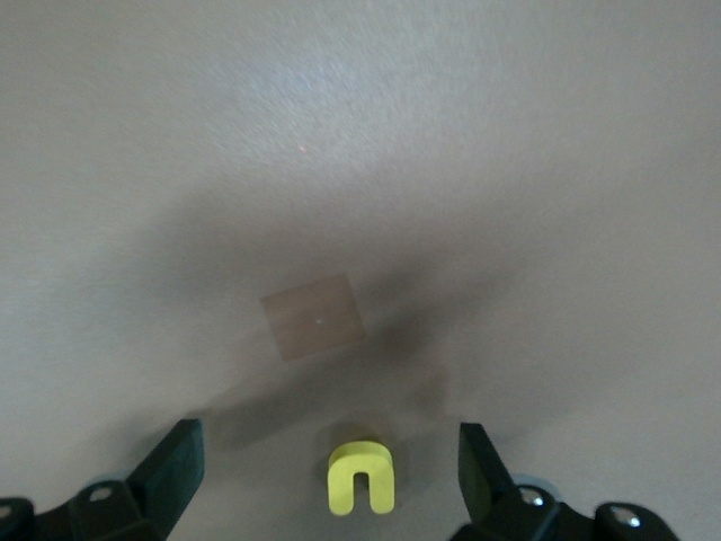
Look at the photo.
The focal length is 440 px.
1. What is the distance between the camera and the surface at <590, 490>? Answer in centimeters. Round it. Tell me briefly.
Seen from the camera, the surface at <590, 490> lies at a depth of 16 centimeters.
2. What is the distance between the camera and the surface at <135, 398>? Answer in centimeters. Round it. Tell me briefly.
Seen from the camera, the surface at <135, 398> lies at a depth of 15 centimeters.
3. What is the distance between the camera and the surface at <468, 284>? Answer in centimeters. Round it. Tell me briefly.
Seen from the camera, the surface at <468, 284> lies at a depth of 15 centimeters.
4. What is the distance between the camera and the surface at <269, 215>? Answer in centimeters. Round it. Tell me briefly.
Seen from the camera, the surface at <269, 215> lies at a depth of 14 centimeters.
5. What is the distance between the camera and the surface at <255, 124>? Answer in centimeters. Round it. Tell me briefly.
Seen from the camera, the surface at <255, 124> lies at a depth of 13 centimeters.
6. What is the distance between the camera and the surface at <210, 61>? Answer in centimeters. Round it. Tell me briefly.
Seen from the camera, the surface at <210, 61> lies at a depth of 13 centimeters.
